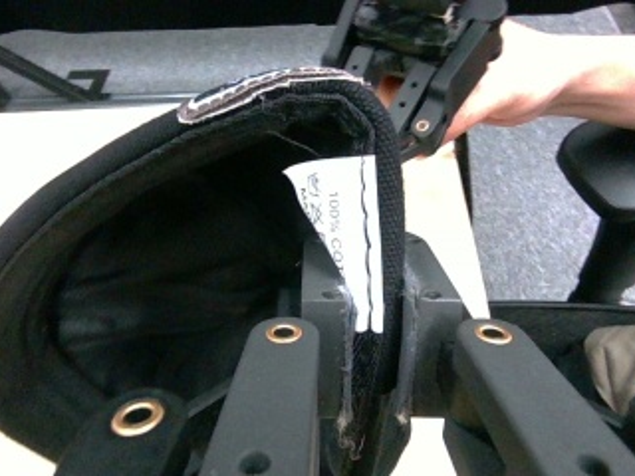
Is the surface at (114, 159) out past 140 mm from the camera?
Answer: no
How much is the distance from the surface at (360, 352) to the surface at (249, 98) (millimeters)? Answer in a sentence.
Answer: The vector from the surface at (360, 352) to the surface at (249, 98) has a length of 54 mm.
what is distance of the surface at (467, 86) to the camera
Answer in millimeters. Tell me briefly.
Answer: The depth of the surface at (467, 86) is 192 mm.
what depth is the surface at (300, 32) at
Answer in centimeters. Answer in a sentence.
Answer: In camera coordinates, the surface at (300, 32) has a depth of 156.0 cm.
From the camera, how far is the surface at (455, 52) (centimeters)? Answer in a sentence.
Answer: From where the picture was taken, the surface at (455, 52) is about 18.5 cm away.
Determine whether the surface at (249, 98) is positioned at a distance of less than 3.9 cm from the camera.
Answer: no
